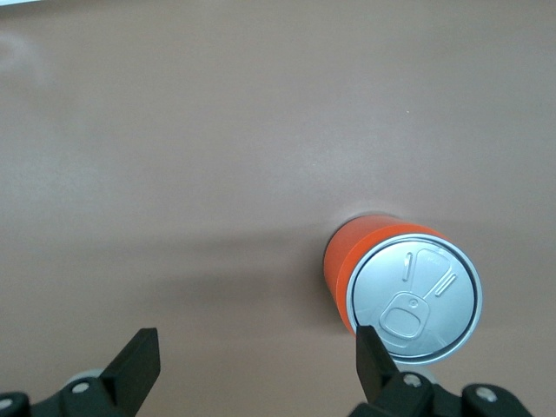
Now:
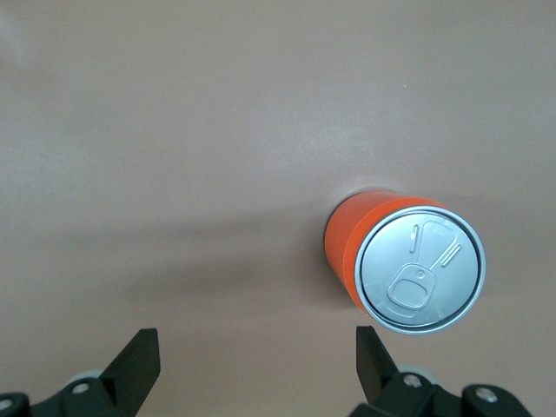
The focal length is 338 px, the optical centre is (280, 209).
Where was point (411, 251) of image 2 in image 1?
[404, 279]
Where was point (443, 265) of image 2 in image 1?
[437, 294]
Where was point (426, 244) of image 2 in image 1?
[419, 273]
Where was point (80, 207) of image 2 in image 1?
[87, 222]
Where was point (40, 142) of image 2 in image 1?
[54, 159]
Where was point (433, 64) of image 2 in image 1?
[436, 91]
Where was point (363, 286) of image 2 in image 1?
[355, 313]
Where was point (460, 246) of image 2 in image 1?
[455, 275]
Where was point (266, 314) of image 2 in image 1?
[263, 336]
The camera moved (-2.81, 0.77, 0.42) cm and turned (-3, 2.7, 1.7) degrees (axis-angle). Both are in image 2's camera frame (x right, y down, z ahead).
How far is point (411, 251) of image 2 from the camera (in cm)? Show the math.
Same point in image 1: (404, 279)
Lens distortion: small
Without the rotation = (404, 279) rotated by (3, -2.7, -1.7) degrees = (387, 256)
Disparity in x = 387 - 411 = -24 px
Pixels from centre = 387 - 280 = 107 px
Depth = (focal length * move right - pixels from centre * move ahead) / disparity = (338 * (-2.81) - 107 * 0.42) / (-24) = (-949.78 - 44.94) / (-24) = -994.72 / (-24) = 41.4 cm
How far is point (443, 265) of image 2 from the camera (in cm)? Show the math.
Same point in image 1: (437, 294)
Lens distortion: small
Without the rotation = (437, 294) rotated by (3, -2.7, -1.7) degrees = (419, 270)
Disparity in x = 419 - 443 = -24 px
Pixels from centre = 419 - 280 = 139 px
Depth = (focal length * move right - pixels from centre * move ahead) / disparity = (338 * (-2.81) - 139 * 0.42) / (-24) = (-949.78 - 58.38) / (-24) = -1008.16 / (-24) = 42.0 cm
